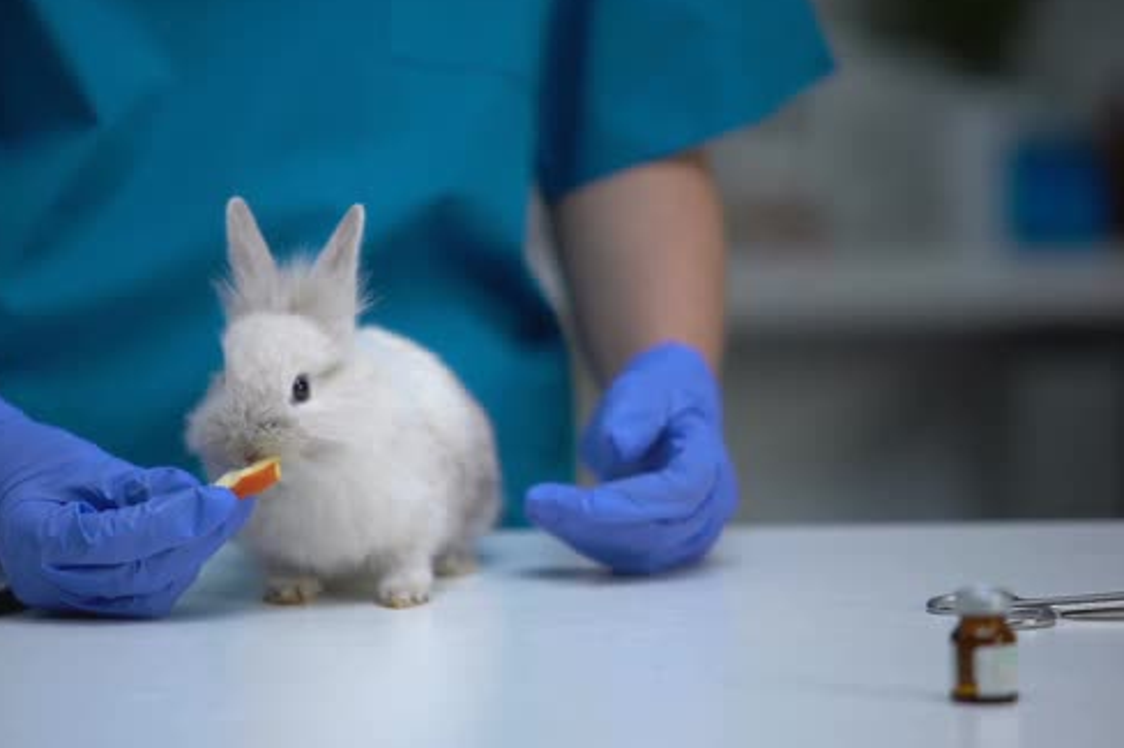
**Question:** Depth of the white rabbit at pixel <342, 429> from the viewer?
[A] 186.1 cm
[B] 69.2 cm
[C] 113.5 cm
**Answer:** C

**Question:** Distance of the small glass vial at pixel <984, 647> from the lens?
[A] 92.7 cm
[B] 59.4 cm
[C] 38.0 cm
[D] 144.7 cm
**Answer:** A

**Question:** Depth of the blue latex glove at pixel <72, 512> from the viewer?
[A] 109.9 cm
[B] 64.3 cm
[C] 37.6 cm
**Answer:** A

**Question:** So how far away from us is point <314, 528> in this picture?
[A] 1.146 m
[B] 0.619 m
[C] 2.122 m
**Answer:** A

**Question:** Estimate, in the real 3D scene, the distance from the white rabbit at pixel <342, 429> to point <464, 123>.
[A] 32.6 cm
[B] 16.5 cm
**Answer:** A

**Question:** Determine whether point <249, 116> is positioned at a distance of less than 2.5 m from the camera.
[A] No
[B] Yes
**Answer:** B

